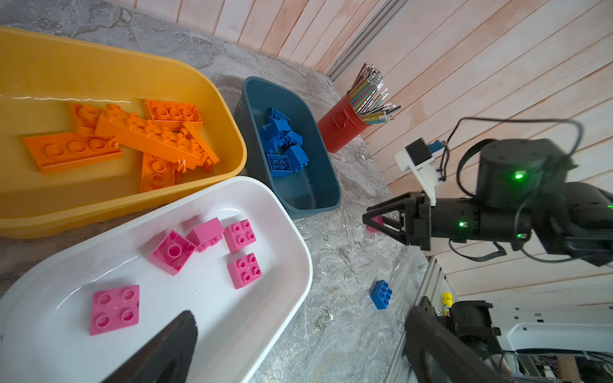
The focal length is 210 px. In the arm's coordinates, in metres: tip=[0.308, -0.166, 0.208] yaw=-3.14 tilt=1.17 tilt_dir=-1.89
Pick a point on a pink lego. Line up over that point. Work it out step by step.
Pink lego: at (116, 304)
Going straight down, the gripper lands at: (185, 341)
Offset right in the image: about -0.068 m
Offset up in the image: about 0.024 m
Image right, in the arm's axes = (cos(yaw), sin(yaw)) = (cos(-3.14), sin(-3.14)) = (-1.000, -0.002)
Image up, in the arm's axes = (-sin(yaw), cos(yaw)) = (0.002, -1.000)
Move = offset right * image right + offset up * image up = -0.068 * (-1.000, -0.002) + 0.024 * (0.002, -1.000) = (0.068, -0.024) m
Target = tip + move = (0.308, -0.166) + (0.068, -0.024) = (0.376, -0.190) m
Length of the move = sqrt(0.068^2 + (-0.024)^2) = 0.072 m
Already lined up (within 0.02 m)? 0.072 >= 0.02, so no
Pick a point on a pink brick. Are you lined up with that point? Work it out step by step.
Pink brick: at (239, 233)
Going straight down, the gripper lands at: (185, 341)
Offset right in the image: about 0.031 m
Offset up in the image: about 0.114 m
Image right, in the arm's axes = (cos(yaw), sin(yaw)) = (cos(-3.14), sin(-3.14)) = (-1.000, -0.002)
Image up, in the arm's axes = (-sin(yaw), cos(yaw)) = (0.002, -1.000)
Move = offset right * image right + offset up * image up = 0.031 * (-1.000, -0.002) + 0.114 * (0.002, -1.000) = (-0.031, -0.114) m
Target = tip + move = (0.308, -0.166) + (-0.031, -0.114) = (0.277, -0.280) m
Length of the move = sqrt((-0.031)^2 + (-0.114)^2) = 0.118 m
Lined up (within 0.02 m)? 0.118 >= 0.02, so no
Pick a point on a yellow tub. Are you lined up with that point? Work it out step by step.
Yellow tub: at (54, 71)
Going straight down, the gripper lands at: (185, 341)
Offset right in the image: about -0.192 m
Offset up in the image: about 0.208 m
Image right, in the arm's axes = (cos(yaw), sin(yaw)) = (cos(-3.14), sin(-3.14)) = (-1.000, -0.002)
Image up, in the arm's axes = (-sin(yaw), cos(yaw)) = (0.002, -1.000)
Move = offset right * image right + offset up * image up = -0.192 * (-1.000, -0.002) + 0.208 * (0.002, -1.000) = (0.192, -0.208) m
Target = tip + move = (0.308, -0.166) + (0.192, -0.208) = (0.500, -0.374) m
Length of the move = sqrt(0.192^2 + (-0.208)^2) = 0.283 m
Lined up (within 0.02 m)? 0.283 >= 0.02, so no
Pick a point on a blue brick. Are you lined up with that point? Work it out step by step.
Blue brick: at (382, 291)
Going straight down, the gripper lands at: (185, 341)
Offset right in the image: about 0.355 m
Offset up in the image: about 0.087 m
Image right, in the arm's axes = (cos(yaw), sin(yaw)) = (cos(-3.14), sin(-3.14)) = (-1.000, -0.002)
Image up, in the arm's axes = (-sin(yaw), cos(yaw)) = (0.002, -1.000)
Move = offset right * image right + offset up * image up = 0.355 * (-1.000, -0.002) + 0.087 * (0.002, -1.000) = (-0.355, -0.088) m
Target = tip + move = (0.308, -0.166) + (-0.355, -0.088) = (-0.047, -0.254) m
Length of the move = sqrt((-0.355)^2 + (-0.088)^2) = 0.366 m
Lined up (within 0.02 m)? 0.366 >= 0.02, so no
